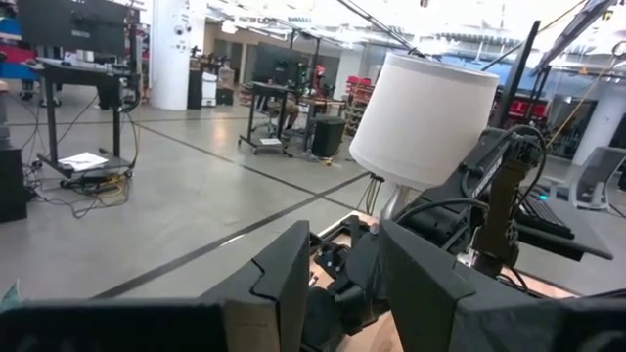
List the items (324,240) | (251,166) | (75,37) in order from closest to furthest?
(324,240) < (75,37) < (251,166)

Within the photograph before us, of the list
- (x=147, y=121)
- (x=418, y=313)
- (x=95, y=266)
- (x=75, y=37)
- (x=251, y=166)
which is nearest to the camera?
(x=418, y=313)

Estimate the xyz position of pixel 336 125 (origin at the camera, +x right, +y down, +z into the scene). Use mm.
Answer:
(326, -827, 4922)

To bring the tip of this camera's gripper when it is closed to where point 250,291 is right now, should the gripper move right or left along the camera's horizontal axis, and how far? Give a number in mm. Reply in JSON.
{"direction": "left", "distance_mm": 22}

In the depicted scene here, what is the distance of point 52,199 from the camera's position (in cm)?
243.6

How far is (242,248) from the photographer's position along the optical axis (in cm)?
232.0

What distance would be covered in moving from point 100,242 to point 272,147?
2.933 meters

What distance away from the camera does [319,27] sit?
5570 millimetres

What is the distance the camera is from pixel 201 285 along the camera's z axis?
6.169 ft

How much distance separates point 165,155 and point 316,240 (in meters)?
3.546

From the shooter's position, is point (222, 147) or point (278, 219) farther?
point (222, 147)

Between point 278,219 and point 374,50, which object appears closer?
point 278,219

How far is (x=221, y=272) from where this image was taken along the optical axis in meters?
2.024

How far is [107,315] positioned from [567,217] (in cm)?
143.3

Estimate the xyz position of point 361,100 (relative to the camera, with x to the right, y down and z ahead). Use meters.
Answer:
(0.776, -1.344, 5.407)

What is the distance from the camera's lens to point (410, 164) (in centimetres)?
56.8

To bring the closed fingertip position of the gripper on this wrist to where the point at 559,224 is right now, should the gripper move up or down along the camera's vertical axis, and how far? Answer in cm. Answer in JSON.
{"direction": "down", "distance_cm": 12.5}

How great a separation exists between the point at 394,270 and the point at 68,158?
3.535m

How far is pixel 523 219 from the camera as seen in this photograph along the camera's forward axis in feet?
3.286

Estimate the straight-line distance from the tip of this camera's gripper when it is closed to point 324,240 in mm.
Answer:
732

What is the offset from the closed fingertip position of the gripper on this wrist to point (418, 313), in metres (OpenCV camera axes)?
(0.014, 0.012, -0.036)

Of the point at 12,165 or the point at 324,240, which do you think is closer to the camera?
the point at 324,240

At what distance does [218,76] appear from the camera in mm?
6172

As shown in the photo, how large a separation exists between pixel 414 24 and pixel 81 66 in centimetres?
462.5

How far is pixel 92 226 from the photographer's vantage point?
2217 millimetres

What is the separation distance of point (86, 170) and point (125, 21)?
1.317 m

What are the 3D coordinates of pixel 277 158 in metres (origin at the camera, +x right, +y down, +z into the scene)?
(-0.542, -0.282, 4.462)
